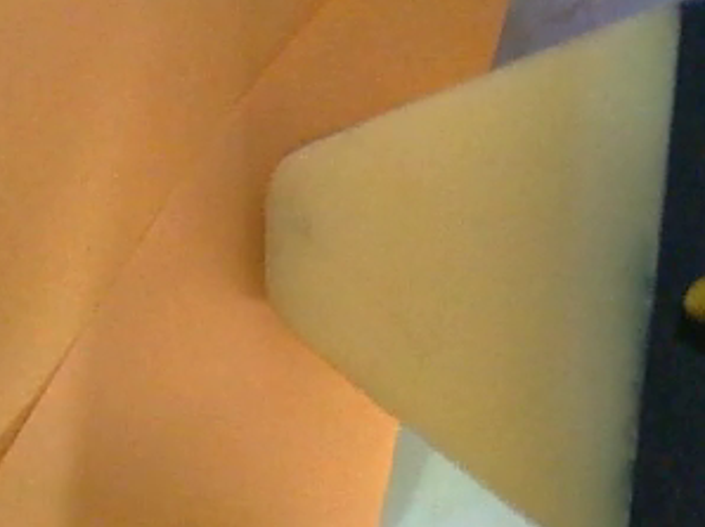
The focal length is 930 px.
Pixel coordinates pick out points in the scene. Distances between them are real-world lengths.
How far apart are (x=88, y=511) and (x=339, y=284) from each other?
0.029 meters

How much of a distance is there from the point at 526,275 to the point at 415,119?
0.015 meters

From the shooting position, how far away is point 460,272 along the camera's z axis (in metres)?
0.066

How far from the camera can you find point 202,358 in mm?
83

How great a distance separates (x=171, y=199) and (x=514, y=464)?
37 millimetres

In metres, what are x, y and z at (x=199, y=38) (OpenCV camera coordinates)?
(-0.013, -0.019, 0.082)

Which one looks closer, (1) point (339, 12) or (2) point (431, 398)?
(2) point (431, 398)

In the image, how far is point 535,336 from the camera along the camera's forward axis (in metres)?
0.061

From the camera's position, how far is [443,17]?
0.099 meters

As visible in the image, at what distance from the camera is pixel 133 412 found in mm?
79

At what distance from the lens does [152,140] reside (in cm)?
7.9

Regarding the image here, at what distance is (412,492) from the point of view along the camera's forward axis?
0.332 ft

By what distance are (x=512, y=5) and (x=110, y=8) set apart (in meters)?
0.050

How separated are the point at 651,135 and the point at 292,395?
0.148 feet

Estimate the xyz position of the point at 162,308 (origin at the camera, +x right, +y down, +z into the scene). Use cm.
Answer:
(-1.7, 0.4, 8.0)

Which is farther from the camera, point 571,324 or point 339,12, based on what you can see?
point 339,12

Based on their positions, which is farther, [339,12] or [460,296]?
[339,12]

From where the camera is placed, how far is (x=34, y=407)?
0.073m

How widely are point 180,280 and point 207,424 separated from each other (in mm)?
13

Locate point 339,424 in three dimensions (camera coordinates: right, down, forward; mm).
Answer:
(-1, 16, 93)

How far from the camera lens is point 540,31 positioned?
111 mm
